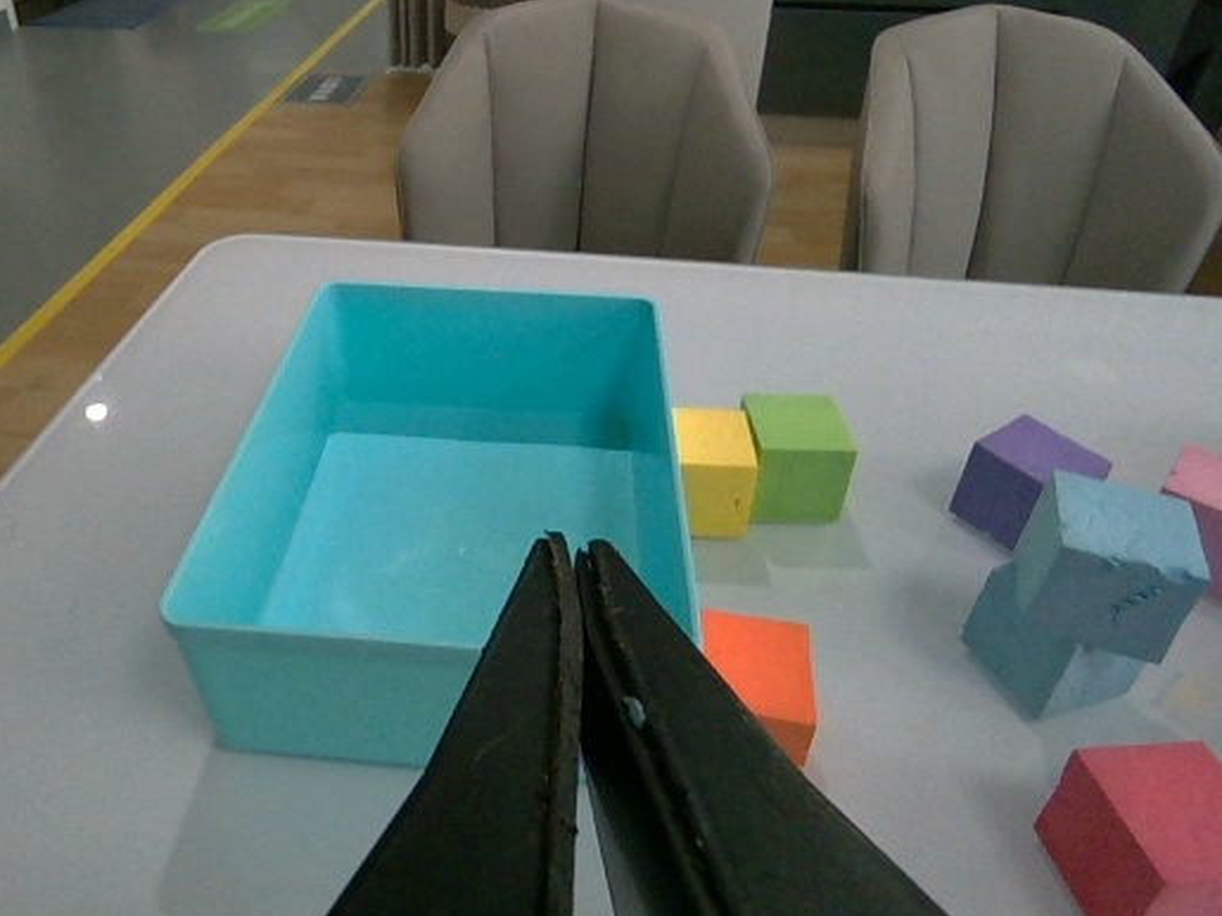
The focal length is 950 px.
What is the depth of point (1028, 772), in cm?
45.9
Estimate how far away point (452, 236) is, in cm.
118.8
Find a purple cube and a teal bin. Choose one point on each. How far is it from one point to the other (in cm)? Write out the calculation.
Purple cube: at (1012, 463), depth ≈ 56.6 cm
Teal bin: at (437, 428), depth ≈ 68.5 cm
Difference in the image plane ≈ 35.1 cm
Depth difference = 68.5 - 56.6 = 11.9 cm
Total distance = √(difference in the image plane² + depth difference²) = √(35.1² + 11.9²) = 37.1 cm
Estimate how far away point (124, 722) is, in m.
0.482
